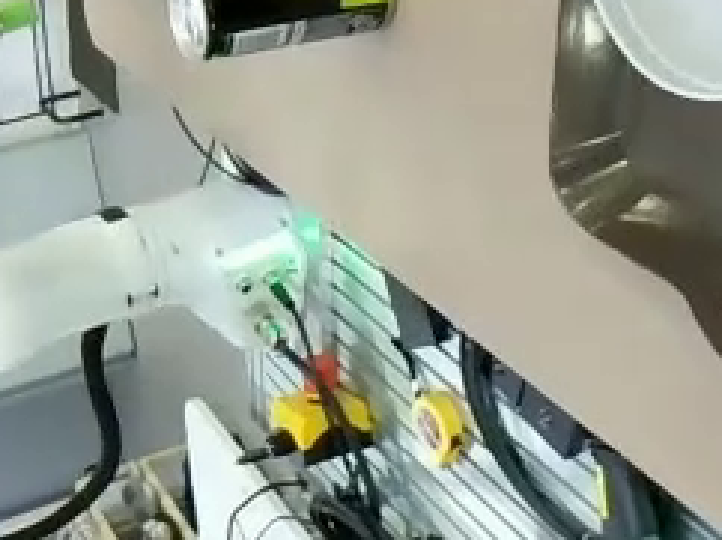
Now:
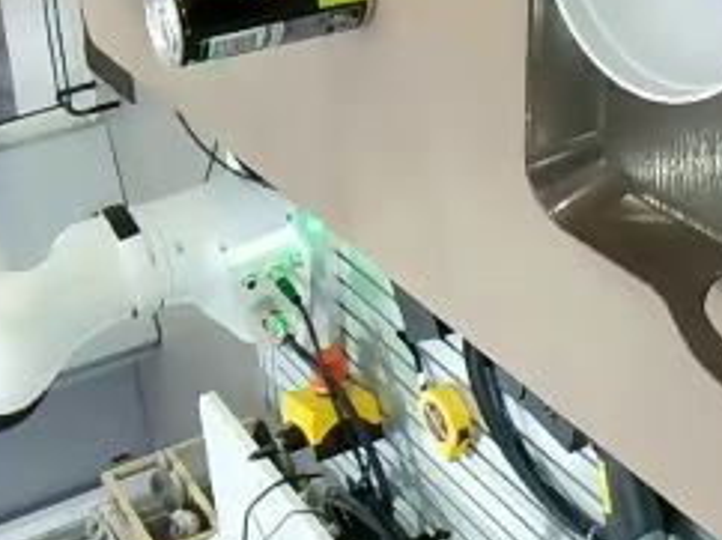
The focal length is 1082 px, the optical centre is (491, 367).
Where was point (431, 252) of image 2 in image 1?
[442, 250]
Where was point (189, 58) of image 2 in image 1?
[213, 51]
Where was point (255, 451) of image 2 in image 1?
[241, 457]
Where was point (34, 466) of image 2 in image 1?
[3, 476]
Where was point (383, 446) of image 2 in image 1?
[372, 453]
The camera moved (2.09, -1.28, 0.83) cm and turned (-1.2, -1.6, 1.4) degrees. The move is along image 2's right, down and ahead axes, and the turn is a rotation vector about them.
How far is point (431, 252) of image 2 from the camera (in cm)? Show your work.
Match in image 1: (442, 250)
Lens distortion: small
With the camera's turn undone = (442, 250) rotated by (1.2, 1.6, -1.4) degrees = (469, 228)
Shift in x = 469 − 431 = 38 px
Pixels from centre = 469 − 491 = -22 px
Depth = (focal length × move right − pixels from centre × move ahead) / shift = (1082 × 2.09 − (-22) × 0.83) / 38 = (2261.38 − (-18.26)) / 38 = 2279.64 / 38 = 60.0 cm
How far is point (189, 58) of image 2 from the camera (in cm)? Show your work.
Match in image 1: (213, 51)
Lens distortion: too large to triangulate
Depth by eye ≈ 52.8 cm
